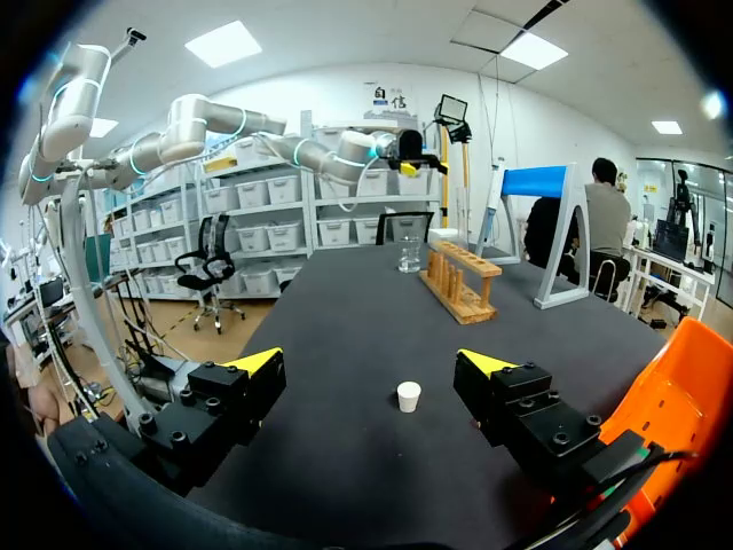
**Question:** Checking: how far is the surface at x=284, y=182 from my camera right now? Measure in m. Round it.
**Answer:** 1.93

**Question:** Determine whether the rack at x=458, y=287 or the surface at x=205, y=194 is closer to the camera.
**Answer:** rack at x=458, y=287

**Question:** Now find how far the rack at x=458, y=287 is from the white stopper at x=407, y=395. Measure in m. Round it.
**Answer:** 0.23

**Question:** Which sits in front relative to the camera, the white stopper at x=407, y=395 or the surface at x=306, y=462?
**Answer:** surface at x=306, y=462

**Question:** Which of these is closer to the viewer: the surface at x=386, y=307 or the surface at x=391, y=95?
**Answer:** surface at x=386, y=307

**Question:** Which of the surface at x=544, y=172 or the surface at x=541, y=151 is the shorter distance from the camera?
**Answer:** surface at x=544, y=172

**Question:** Please determine how far apart the surface at x=284, y=182 and the surface at x=386, y=307 are. Measure in m. Round it.
**Answer:** 1.88

